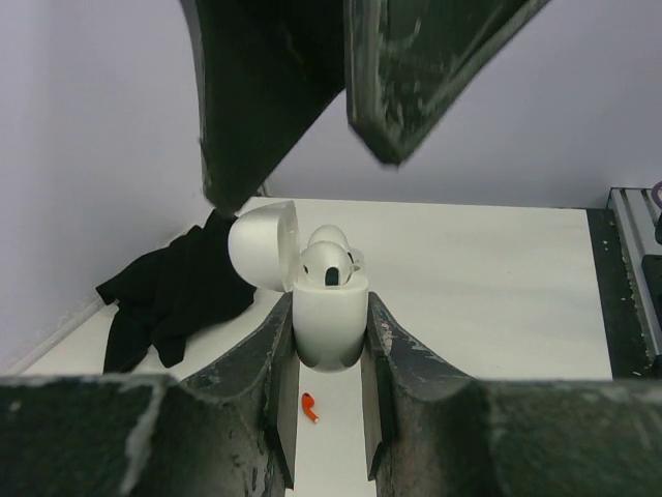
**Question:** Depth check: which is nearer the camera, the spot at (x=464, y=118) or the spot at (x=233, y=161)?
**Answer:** the spot at (x=233, y=161)

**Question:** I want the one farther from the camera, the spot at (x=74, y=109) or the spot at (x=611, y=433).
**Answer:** the spot at (x=74, y=109)

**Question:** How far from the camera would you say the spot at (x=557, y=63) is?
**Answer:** approximately 0.625 m

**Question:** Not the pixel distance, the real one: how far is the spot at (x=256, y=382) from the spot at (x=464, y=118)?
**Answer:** approximately 0.741 m

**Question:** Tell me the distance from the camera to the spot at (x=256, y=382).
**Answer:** approximately 0.072 m

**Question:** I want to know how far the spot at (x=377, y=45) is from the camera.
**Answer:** approximately 0.070 m

